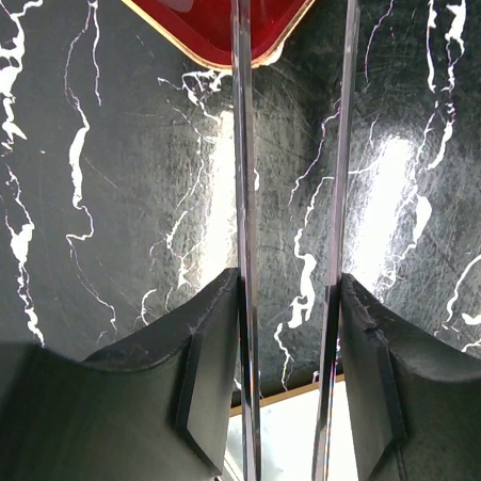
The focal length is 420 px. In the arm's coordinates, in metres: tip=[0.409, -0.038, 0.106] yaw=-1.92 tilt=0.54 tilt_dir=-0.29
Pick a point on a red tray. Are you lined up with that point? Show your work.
Red tray: at (183, 1)
Where the gripper would land: (298, 209)
Offset right in the picture ≈ -0.056 m
Offset up in the picture ≈ 0.105 m
Picture right, in the arm's axes = (cos(yaw), sin(yaw)) = (cos(-1.92), sin(-1.92)) = (-0.342, -0.940)
Picture up, in the arm's axes = (-sin(yaw), cos(yaw)) = (0.940, -0.342)
Move = offset right × picture right + offset up × picture up = -0.056 × (-0.342, -0.940) + 0.105 × (0.940, -0.342) = (0.118, 0.017) m
Target = tip + move = (0.409, -0.038) + (0.118, 0.017) = (0.527, -0.021) m
Distance to move = √(0.118² + 0.017²) = 0.119 m
Lined up (within 0.02 m)? 0.119 ≥ 0.02, so no
